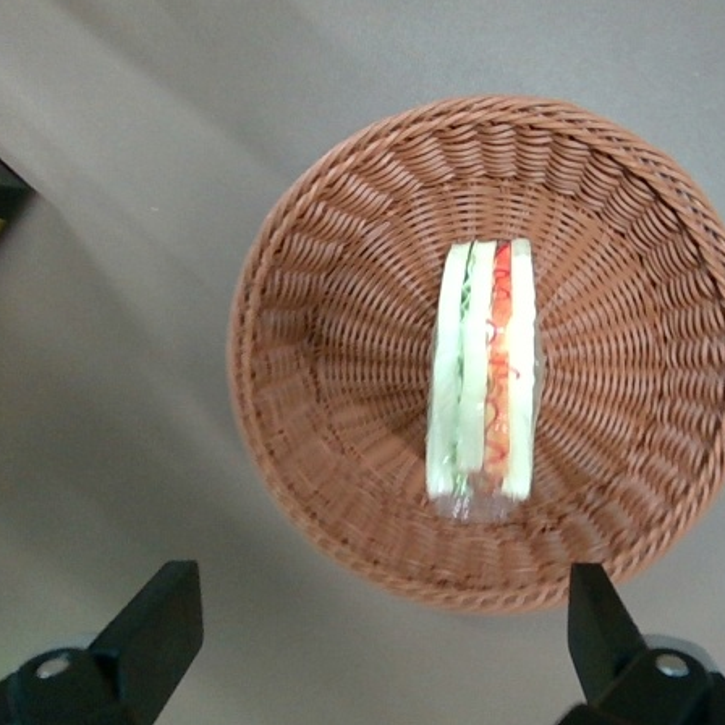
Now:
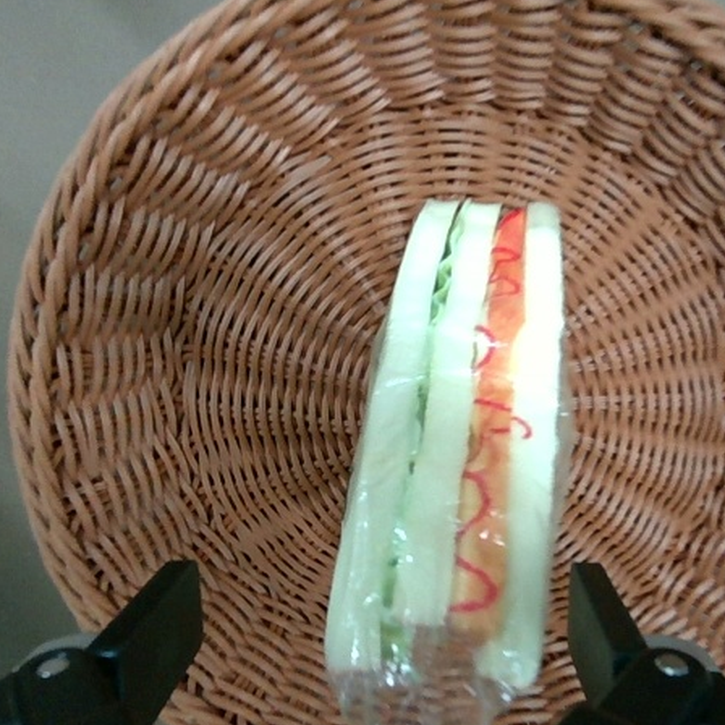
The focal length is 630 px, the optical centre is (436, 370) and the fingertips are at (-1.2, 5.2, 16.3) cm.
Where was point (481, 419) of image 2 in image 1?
[492, 371]
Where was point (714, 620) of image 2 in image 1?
[659, 476]
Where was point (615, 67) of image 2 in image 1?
[553, 153]
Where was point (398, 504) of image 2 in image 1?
[454, 418]
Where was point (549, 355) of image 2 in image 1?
[528, 332]
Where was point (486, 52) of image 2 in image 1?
[476, 153]
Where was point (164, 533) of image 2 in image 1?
[319, 460]
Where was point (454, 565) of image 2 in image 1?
[484, 443]
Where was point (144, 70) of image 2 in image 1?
[286, 197]
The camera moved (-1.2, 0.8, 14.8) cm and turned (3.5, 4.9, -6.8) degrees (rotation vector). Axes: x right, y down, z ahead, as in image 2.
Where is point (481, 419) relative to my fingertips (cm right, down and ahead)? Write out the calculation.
Same point in image 1: (492, 371)
Lens distortion: small
Without the rotation = (492, 371) rotated by (-3.5, -4.9, 6.8) degrees = (435, 413)
Shift in x = 435 - 481 = -46 px
Pixels from centre = 435 - 436 = -1 px
Depth = (focal length * move right - pixels from centre * move ahead) / shift = (630 * (-1.2) - (-1) * 14.8) / (-46) = (-756 - (-14.8)) / (-46) = -741.2 / (-46) = 16.1 cm
Right of the camera = (x - centre x) * depth / focal length = (481 - 436) * 16.1 / 630 = 1.2 cm
Down from the camera = (y - centre y) * depth / focal length = (419 - 370) * 16.1 / 630 = 1.3 cm
Offset = (right, down, depth) - fingertips = (1.2, 1.3, 16.1) - (-1.2, 5.2, 16.3) = (2.4, -3.9, -0.2) cm
Is that point where the fingertips would close? no
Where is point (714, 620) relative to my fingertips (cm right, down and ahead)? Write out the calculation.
Same point in image 1: (659, 476)
Lens distortion: small
Without the rotation = (659, 476) rotated by (-3.5, -4.9, 6.8) degrees = (587, 535)
Shift in x = 587 - 714 = -127 px
Pixels from centre = 587 - 436 = 151 px
Depth = (focal length * move right - pixels from centre * move ahead) / shift = (630 * (-1.2) - 151 * 14.8) / (-127) = (-756 - 2234.8) / (-127) = -2990.8 / (-127) = 23.5 cm
Right of the camera ~ 10.5 cm
Down from the camera ~ 9.4 cm
Offset = (right, down, depth) - fingertips = (10.5, 9.4, 23.5) - (-1.2, 5.2, 16.3) = (11.7, 4.2, 7.2) cm
Is that point where the fingertips would close? no
